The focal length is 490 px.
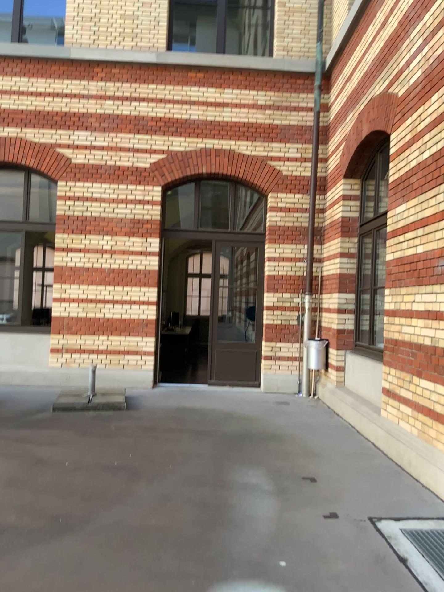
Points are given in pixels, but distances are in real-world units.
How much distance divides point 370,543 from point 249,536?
69cm

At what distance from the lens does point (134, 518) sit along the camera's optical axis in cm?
312

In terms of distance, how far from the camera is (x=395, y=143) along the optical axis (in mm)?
4660

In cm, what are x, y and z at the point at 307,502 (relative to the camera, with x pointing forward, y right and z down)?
(341, 59, 144)

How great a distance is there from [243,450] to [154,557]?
1.96m

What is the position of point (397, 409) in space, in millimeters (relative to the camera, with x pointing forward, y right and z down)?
(4535, 1615, 1063)

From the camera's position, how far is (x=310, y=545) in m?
2.80

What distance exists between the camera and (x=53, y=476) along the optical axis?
12.3 feet

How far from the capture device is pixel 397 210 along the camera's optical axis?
4648 mm

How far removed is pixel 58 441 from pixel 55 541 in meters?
1.90

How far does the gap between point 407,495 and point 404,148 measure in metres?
2.98

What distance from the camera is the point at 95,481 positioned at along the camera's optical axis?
3699 millimetres

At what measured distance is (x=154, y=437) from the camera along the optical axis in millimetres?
4883

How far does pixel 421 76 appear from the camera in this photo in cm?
428

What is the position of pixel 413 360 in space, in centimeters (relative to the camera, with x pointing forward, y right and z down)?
(423, 164, 57)

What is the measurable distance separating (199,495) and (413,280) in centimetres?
255

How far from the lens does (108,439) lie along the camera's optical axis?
15.6 ft
